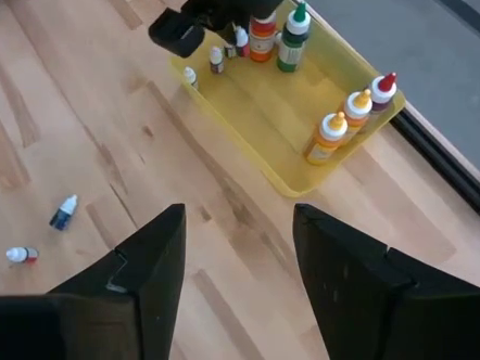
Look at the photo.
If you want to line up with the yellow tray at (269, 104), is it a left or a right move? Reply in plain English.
Right, judging by the image.
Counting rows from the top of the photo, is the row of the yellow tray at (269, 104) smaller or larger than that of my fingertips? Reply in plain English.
The row number is smaller for the yellow tray at (269, 104).
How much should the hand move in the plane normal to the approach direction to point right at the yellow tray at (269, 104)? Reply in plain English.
The gripper should go 70 millimeters right and 45 millimeters down.
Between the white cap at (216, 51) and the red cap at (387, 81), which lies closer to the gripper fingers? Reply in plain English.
The red cap is the nearer one.
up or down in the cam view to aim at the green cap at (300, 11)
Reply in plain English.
Up, in its own frame.
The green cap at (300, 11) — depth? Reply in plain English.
Somewhere near 421 millimeters.
